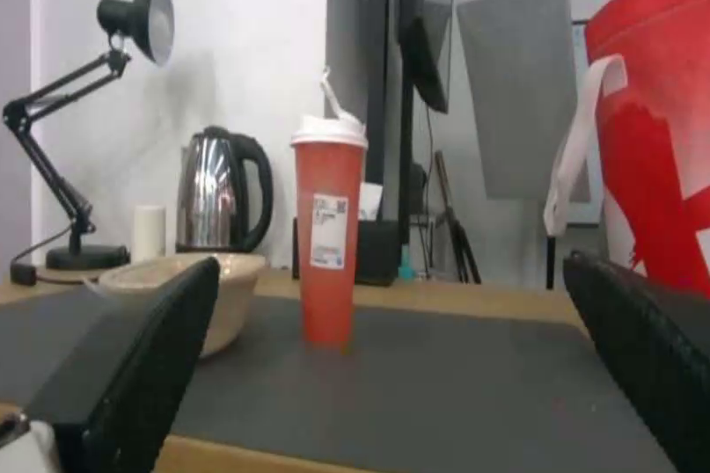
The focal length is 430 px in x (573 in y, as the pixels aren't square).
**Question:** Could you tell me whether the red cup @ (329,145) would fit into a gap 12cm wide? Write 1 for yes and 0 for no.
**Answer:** 1

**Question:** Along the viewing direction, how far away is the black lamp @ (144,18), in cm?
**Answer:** 82.6cm.

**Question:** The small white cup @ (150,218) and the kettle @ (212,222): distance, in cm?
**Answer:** 12.3cm.

